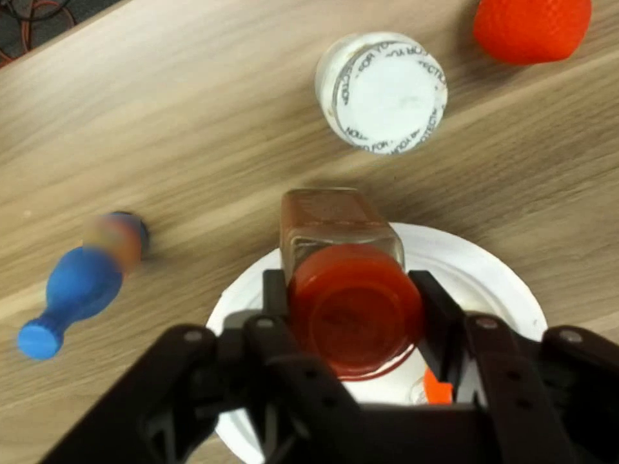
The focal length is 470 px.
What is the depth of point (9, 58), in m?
1.288
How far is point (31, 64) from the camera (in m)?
0.251
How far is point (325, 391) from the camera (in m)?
0.092
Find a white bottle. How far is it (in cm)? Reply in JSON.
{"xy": [378, 79], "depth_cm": 16.7}
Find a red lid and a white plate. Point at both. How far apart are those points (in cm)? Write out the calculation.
Red lid: pixel (353, 290), depth ≈ 14.7 cm
White plate: pixel (487, 289), depth ≈ 26.8 cm
Difference in the image plane ≈ 10.0 cm
Depth difference = 26.8 − 14.7 = 12.1 cm
Total distance = √(difference in the image plane² + depth difference²) = √(10.0² + 12.1²) = 15.7 cm
